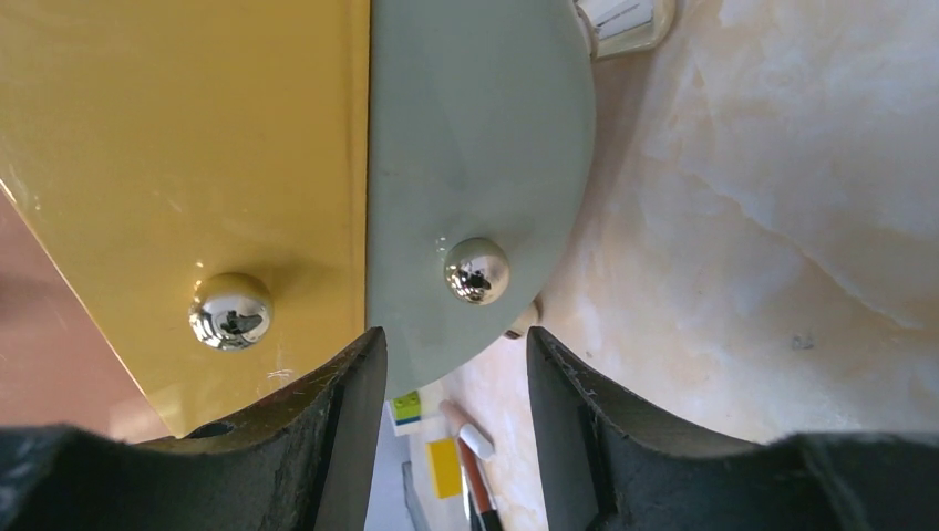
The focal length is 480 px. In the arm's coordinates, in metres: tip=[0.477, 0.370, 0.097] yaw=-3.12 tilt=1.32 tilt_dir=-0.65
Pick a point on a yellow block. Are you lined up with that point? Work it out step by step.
Yellow block: pixel (441, 448)
Going straight down, the gripper lands at: (649, 313)
Offset right in the image ≈ -0.255 m
Offset up in the image ≈ -0.213 m
Image right, in the arm's axes = (cos(yaw), sin(yaw)) = (cos(-3.12), sin(-3.12)) = (-1.000, -0.022)
Image up, in the arm's axes = (-sin(yaw), cos(yaw)) = (0.022, -1.000)
Move = offset right · image right + offset up · image up = -0.255 · (-1.000, -0.022) + (-0.213) · (0.022, -1.000) = (0.250, 0.219) m
New position = tip + move = (0.477, 0.370) + (0.250, 0.219) = (0.727, 0.589) m
Length of the move = √(0.250² + 0.219²) = 0.332 m
Lined up (within 0.02 m)? 0.332 ≥ 0.02, so no
